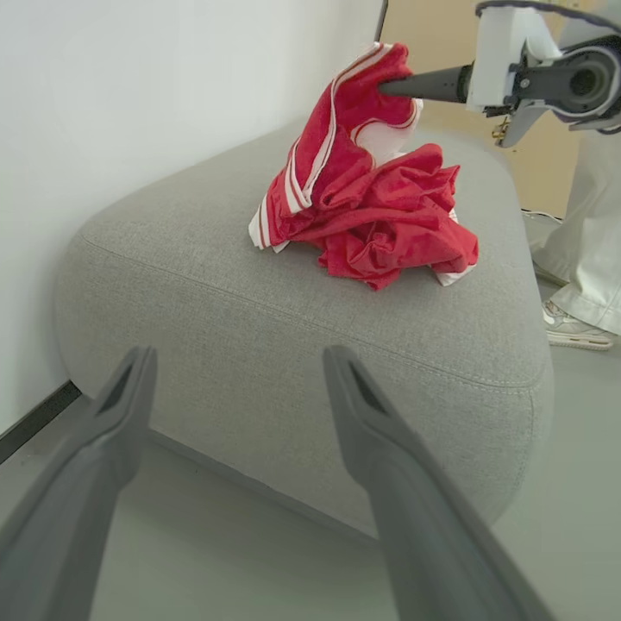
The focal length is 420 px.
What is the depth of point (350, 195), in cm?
36.0
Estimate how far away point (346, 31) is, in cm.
121.7
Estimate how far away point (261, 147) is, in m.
0.78
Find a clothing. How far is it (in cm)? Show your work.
Pixel: (379, 215)
Endpoints: (263, 197), (442, 152)
Apparent size = √((442 − 263)² + (197 − 152)²) = 185 px
Actual size ≈ 16.4 cm
Distance from the camera = focal length × actual size ÷ apparent size = 420 × 16.4 ÷ 185 = 37.2 cm
